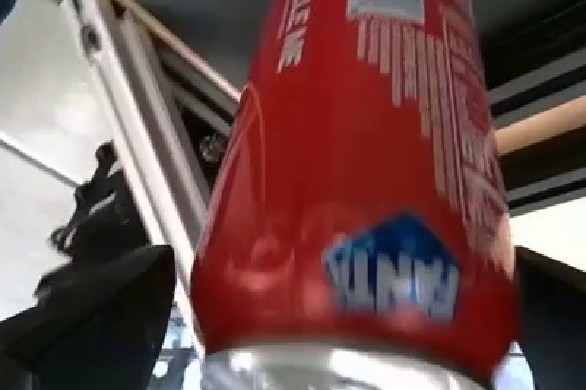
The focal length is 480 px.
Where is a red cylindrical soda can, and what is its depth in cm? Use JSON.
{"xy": [367, 170], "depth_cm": 8.2}
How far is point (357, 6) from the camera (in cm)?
10.5
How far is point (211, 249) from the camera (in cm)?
8.8
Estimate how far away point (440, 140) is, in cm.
8.9
